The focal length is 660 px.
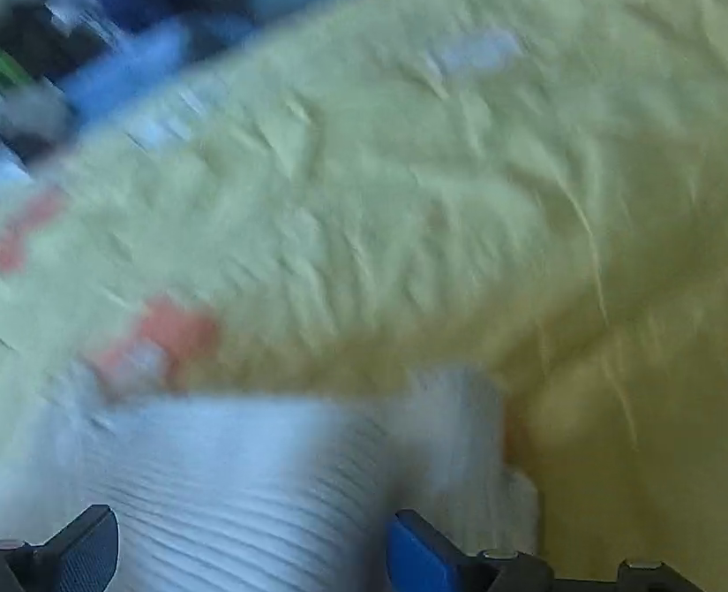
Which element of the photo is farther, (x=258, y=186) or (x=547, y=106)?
(x=258, y=186)

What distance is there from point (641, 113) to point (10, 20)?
108.46 inches

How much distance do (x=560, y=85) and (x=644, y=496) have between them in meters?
0.223

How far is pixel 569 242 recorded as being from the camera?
0.252 meters

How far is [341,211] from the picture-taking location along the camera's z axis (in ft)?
1.127

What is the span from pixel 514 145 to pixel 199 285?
187 mm

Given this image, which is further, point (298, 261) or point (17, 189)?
point (17, 189)

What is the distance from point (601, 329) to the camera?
219mm

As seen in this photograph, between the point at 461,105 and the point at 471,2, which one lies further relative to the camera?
the point at 471,2

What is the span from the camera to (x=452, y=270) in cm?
27.6

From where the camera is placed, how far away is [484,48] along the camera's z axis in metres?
0.385

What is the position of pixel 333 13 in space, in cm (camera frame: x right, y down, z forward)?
(-2.0, -25.0, 54.6)

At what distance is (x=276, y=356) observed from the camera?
0.294m

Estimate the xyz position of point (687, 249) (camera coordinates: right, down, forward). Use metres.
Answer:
(0.120, -0.019, 0.221)

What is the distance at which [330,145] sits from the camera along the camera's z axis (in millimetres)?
389

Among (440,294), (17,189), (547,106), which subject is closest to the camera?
(440,294)

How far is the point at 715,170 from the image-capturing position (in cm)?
23.8

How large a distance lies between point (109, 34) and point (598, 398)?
64.07 inches

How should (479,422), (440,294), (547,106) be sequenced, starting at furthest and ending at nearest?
(547,106)
(440,294)
(479,422)

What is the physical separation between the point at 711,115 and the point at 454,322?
0.152 meters

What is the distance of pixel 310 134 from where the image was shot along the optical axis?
0.406m

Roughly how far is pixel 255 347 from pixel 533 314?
133mm

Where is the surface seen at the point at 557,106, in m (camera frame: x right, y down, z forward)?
(0.098, -0.095, 0.312)
